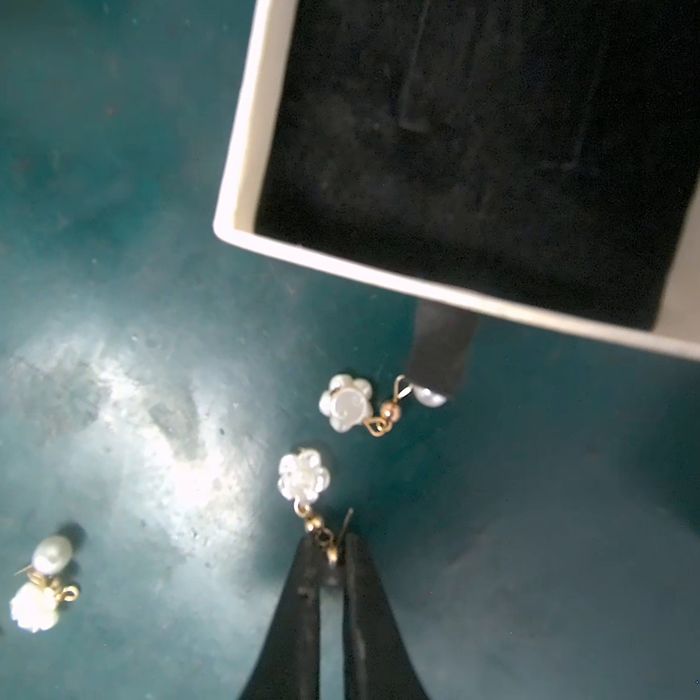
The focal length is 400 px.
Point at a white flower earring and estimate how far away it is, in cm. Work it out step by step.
Location: (35, 604)
Opposite edges: (24, 568), (70, 602)
Span in the image = sqrt((70 - 24)**2 + (602 - 568)**2) = 57 px
Physical span ~ 1.4 cm
Depth = focal length * physical span / span in the image = 400 * 1.4 / 57 = 9.8 cm
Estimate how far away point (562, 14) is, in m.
0.067
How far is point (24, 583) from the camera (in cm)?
10.8
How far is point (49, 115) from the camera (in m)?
0.094
